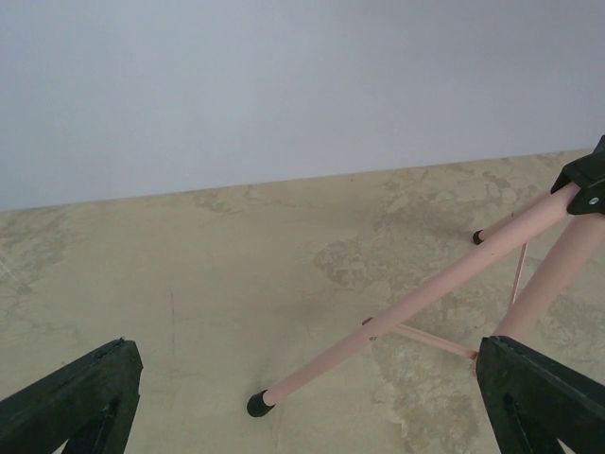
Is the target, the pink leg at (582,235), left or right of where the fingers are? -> right
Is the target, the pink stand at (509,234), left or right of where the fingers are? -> right
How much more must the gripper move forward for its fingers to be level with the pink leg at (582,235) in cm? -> 11.4 cm
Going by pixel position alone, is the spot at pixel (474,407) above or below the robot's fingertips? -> below
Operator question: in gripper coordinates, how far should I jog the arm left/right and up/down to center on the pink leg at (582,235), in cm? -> right: 15.5 cm, then down: 2.1 cm
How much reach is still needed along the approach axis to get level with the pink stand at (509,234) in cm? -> 10.9 cm
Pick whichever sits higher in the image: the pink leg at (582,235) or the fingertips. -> the pink leg at (582,235)
